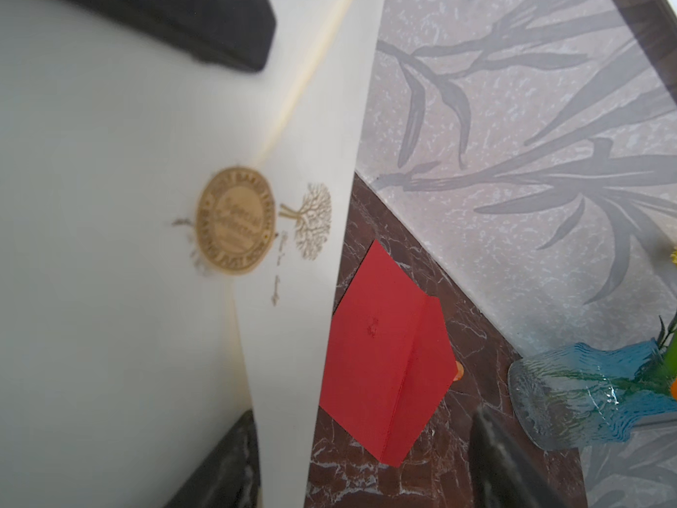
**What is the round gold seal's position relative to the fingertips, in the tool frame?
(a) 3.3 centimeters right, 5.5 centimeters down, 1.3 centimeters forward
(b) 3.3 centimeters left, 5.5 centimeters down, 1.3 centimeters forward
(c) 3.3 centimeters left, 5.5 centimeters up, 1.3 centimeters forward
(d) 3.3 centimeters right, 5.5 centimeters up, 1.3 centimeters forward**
(c) 3.3 centimeters left, 5.5 centimeters up, 1.3 centimeters forward

